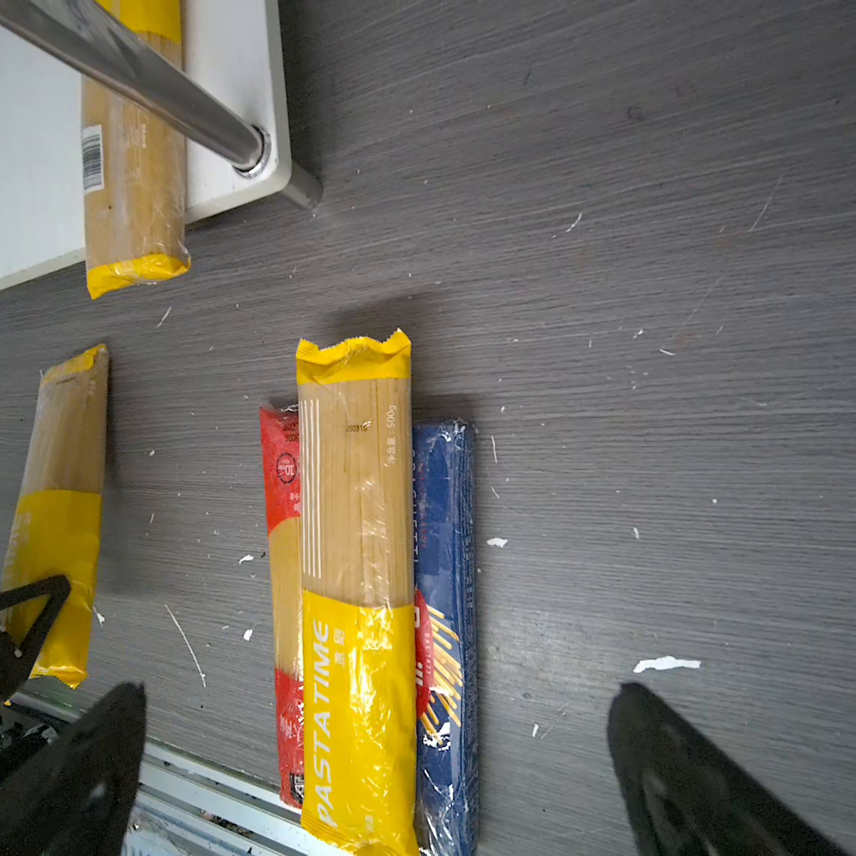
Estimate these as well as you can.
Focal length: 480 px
> After a forward step of 40 cm, would the gripper's fingertips sit beyond the red pack?
1) No 2) Yes
2
> Holding the gripper in place, does the yellow PASTATIME bag at column 357, row 652 have to shift left to align with it horizontally?
1) No 2) Yes
1
> which way does the red pack move in the image to get to the yellow PASTATIME bag at column 357, row 652, up or down?
1) up 2) down
2
> Suppose the gripper slides to the right. Is it moving away from the red pack?
1) Yes 2) No
1
> If the camera-carrying gripper advances 33 cm, do the fingertips travel past the point even with the yellow PASTATIME bag at column 357, row 652?
1) No 2) Yes
2
